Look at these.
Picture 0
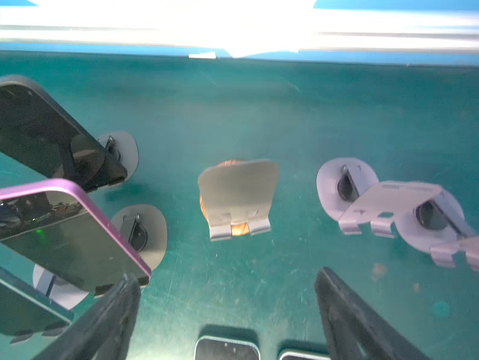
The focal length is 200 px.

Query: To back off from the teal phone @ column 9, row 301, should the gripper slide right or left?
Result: right
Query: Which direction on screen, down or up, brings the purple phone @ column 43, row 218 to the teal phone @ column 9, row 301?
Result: down
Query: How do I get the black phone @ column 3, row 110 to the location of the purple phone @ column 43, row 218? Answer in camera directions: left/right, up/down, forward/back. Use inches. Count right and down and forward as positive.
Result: (2.0, 2.8, -0.9)
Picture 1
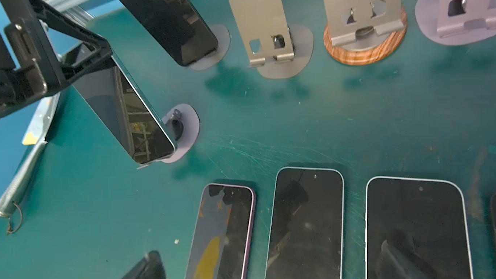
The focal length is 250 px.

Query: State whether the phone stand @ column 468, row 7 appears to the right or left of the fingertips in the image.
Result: right
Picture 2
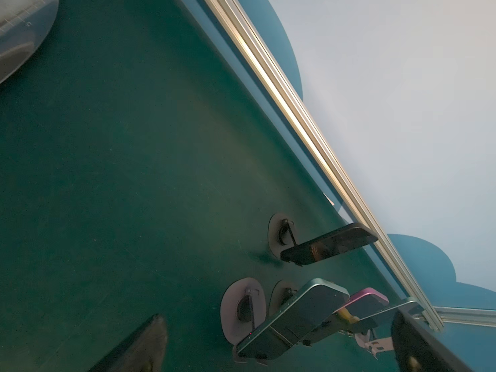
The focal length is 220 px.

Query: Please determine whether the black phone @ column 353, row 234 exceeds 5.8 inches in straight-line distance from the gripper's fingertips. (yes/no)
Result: Yes.
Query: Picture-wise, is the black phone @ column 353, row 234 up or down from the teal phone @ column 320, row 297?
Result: up
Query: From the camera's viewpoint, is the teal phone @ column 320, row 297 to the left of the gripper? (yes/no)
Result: No.
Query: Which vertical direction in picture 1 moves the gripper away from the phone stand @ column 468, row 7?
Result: down
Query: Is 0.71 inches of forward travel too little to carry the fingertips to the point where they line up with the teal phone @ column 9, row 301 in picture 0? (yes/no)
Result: Yes.
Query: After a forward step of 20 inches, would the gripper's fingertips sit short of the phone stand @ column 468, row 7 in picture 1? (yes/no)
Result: No.
